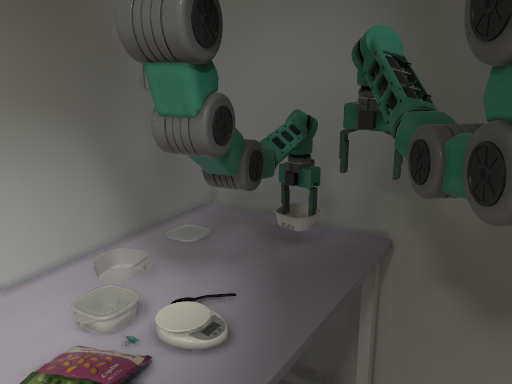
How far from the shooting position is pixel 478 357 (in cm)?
139.5

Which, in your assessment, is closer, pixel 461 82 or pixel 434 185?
pixel 434 185

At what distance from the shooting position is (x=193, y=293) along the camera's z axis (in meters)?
1.094

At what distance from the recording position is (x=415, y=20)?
4.125 ft

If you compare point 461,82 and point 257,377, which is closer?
point 257,377

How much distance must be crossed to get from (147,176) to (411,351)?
103.0cm

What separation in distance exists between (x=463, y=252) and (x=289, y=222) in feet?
1.729

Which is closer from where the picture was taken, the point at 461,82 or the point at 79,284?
the point at 79,284

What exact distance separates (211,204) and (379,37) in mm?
1011

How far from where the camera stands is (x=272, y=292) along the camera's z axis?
109.4 cm

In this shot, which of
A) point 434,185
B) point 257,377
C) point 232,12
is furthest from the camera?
point 232,12

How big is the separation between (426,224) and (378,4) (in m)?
0.650

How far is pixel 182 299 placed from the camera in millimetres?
1054

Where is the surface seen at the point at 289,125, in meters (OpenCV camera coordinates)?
(0.082, -0.163, 1.133)

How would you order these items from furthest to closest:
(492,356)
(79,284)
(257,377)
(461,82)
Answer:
(492,356) > (461,82) > (79,284) > (257,377)

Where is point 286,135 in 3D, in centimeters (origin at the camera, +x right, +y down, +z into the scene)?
(7.3, -13.6, 111.0)

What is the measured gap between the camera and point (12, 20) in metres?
1.050

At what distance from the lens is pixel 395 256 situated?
1.457m

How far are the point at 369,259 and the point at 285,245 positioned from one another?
24.6 cm

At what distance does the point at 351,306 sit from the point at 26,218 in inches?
41.45

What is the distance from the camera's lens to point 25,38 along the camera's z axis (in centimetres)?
108.1

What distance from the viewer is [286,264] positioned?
4.068ft

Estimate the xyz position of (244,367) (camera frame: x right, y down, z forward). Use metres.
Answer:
(-0.021, 0.316, 0.833)
